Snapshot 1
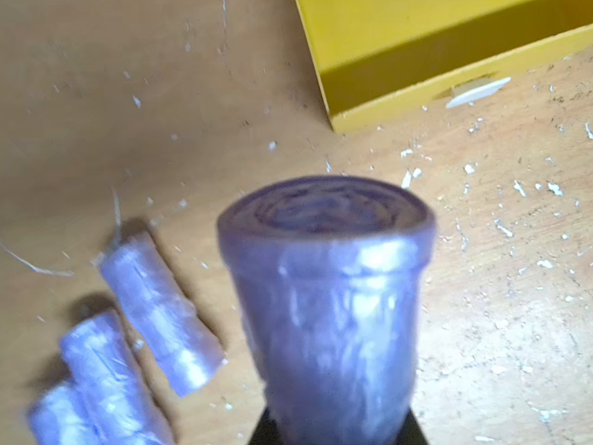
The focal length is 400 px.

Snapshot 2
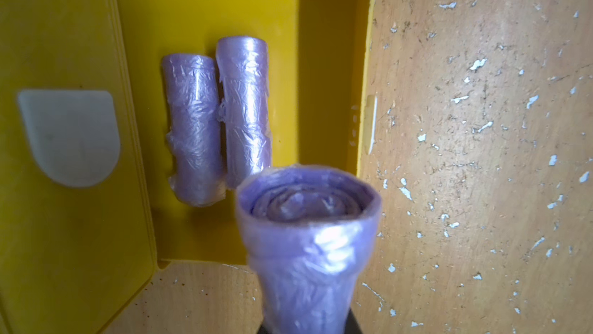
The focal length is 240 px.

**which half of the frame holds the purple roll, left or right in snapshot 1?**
left

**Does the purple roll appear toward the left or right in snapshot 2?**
left

